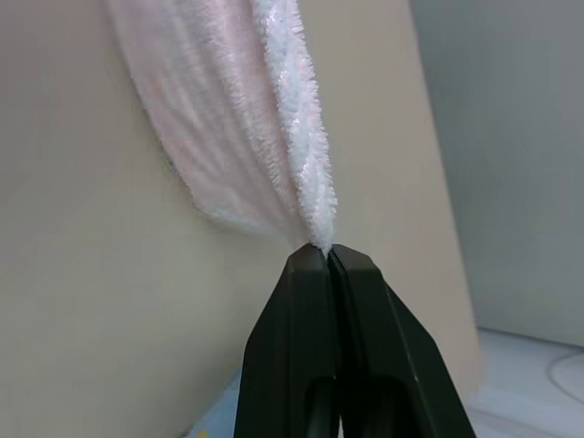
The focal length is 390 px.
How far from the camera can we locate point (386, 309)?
0.221 feet

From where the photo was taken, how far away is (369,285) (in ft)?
0.23

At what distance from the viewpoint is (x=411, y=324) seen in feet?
0.22

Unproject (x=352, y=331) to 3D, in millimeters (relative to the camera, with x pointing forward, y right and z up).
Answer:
(64, 10, -19)

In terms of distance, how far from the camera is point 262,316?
0.231ft

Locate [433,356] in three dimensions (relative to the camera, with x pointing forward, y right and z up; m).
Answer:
(0.064, 0.023, -0.023)

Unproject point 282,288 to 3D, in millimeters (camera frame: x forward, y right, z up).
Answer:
(74, -2, -13)

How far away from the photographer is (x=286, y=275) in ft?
0.25

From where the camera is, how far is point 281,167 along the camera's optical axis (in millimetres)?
86

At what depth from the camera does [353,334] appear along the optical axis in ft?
0.21

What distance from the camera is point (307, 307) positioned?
6.7 cm

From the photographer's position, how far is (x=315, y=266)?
0.08 m
